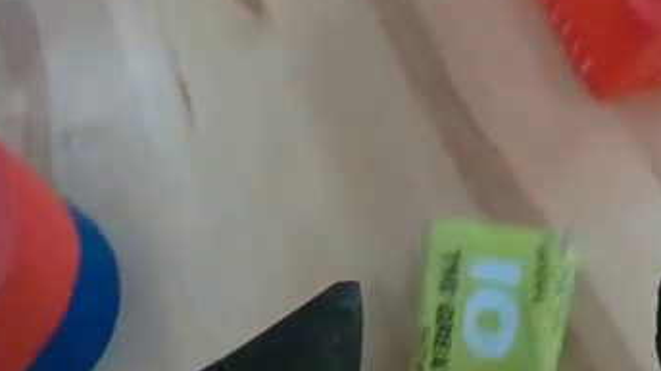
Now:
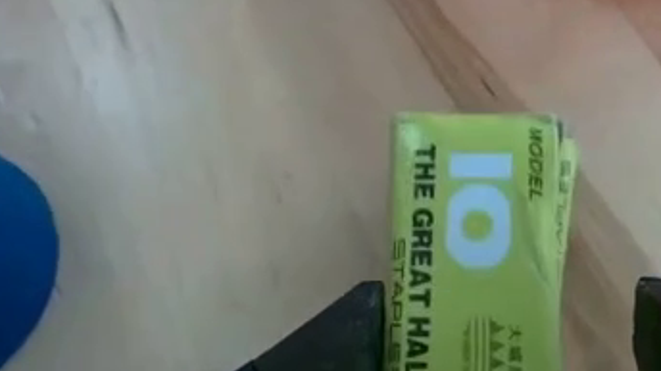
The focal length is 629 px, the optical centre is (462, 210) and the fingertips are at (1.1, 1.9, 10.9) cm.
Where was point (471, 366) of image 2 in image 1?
out of view
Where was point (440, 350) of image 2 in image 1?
out of view
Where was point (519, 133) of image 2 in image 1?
[529, 247]
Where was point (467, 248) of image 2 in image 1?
[479, 340]
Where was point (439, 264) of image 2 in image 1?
[455, 351]
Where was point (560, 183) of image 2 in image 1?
[559, 287]
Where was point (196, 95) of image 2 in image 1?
[250, 168]
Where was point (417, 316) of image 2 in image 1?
out of view
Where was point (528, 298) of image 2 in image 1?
out of view
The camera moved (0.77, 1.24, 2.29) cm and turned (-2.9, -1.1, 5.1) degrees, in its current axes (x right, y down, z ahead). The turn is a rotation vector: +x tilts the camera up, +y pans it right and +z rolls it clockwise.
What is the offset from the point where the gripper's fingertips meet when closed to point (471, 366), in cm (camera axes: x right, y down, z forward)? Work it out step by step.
Same point in image 1: out of view, so can't triangulate
Depth by eye ≈ 10.2 cm
Right of the camera = (x − centre x) × depth / focal length = (471 − 462) × 10.2 / 629 = 0.1 cm
Down from the camera = (y − centre y) × depth / focal length = (366 − 210) × 10.2 / 629 = 2.5 cm
Offset = (right, down, depth) − fingertips = (0.1, 2.5, 10.2) − (1.1, 1.9, 10.9) = (-1.0, 0.6, -0.7) cm
Is that point where the fingertips would close? yes
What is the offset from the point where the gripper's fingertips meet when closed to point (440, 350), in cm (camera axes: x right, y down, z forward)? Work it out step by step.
Same point in image 1: out of view, so can't triangulate
Depth by eye ≈ 10.2 cm
Right of the camera = (x − centre x) × depth / focal length = (440 − 462) × 10.2 / 629 = -0.4 cm
Down from the camera = (y − centre y) × depth / focal length = (350 − 210) × 10.2 / 629 = 2.3 cm
Offset = (right, down, depth) − fingertips = (-0.4, 2.3, 10.2) − (1.1, 1.9, 10.9) = (-1.5, 0.4, -0.7) cm
Is that point where the fingertips would close? yes
